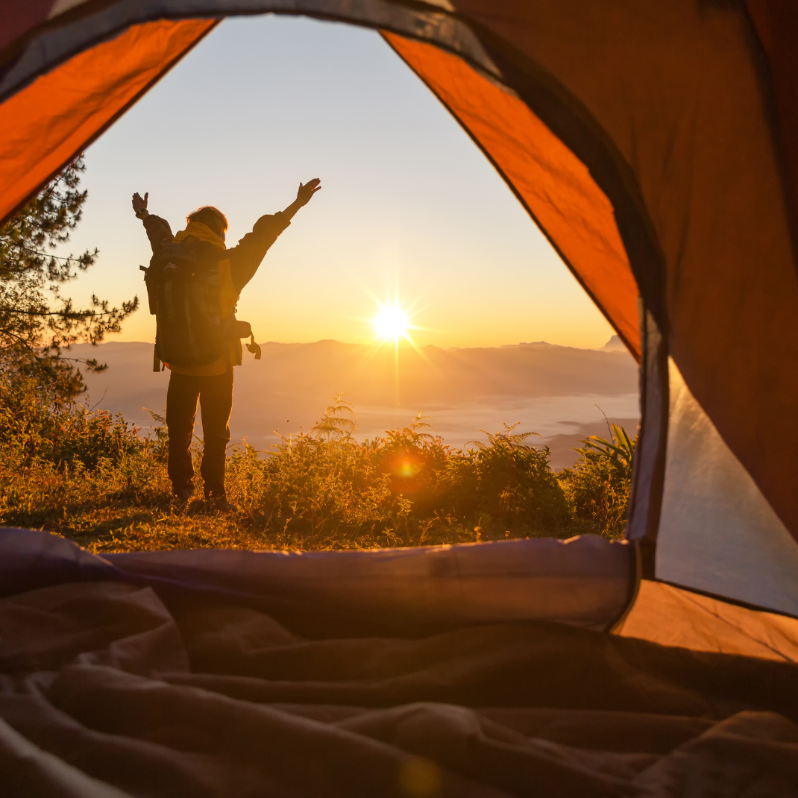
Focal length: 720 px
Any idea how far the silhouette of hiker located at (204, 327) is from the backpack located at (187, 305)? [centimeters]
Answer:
About 14.9 centimeters.
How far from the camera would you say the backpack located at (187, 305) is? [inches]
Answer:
About 156.3 inches.
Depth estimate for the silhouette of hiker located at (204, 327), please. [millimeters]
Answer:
About 4028 millimeters.
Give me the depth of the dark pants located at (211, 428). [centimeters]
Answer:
About 428.8 centimeters.
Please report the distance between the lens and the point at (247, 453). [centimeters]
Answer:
About 554.1 centimeters.
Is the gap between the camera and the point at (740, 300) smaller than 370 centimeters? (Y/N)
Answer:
Y.
